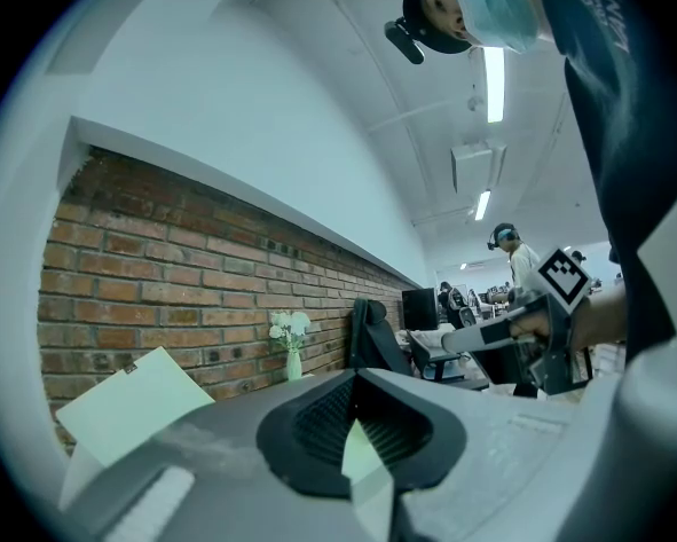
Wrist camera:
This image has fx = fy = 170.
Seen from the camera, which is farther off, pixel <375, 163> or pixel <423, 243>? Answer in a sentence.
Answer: For pixel <375, 163> versus pixel <423, 243>, the deeper object is pixel <423, 243>.
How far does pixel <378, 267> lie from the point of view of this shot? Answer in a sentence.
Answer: The distance between the camera and pixel <378, 267> comes out to 5.5 ft.
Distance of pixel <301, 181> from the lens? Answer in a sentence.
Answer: Pixel <301, 181> appears at a camera distance of 2.3 ft.
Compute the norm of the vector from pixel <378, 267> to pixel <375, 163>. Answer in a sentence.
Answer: Pixel <378, 267> and pixel <375, 163> sit about 4.0 ft from each other.
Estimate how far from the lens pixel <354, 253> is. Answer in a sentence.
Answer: Relative to the camera, pixel <354, 253> sits at a depth of 4.3 ft.
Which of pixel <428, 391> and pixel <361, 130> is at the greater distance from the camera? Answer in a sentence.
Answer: Out of pixel <428, 391> and pixel <361, 130>, the one further from the camera is pixel <361, 130>.
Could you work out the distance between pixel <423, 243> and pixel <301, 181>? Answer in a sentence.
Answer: distance from pixel <423, 243> to pixel <301, 181> is roughly 13.6 ft
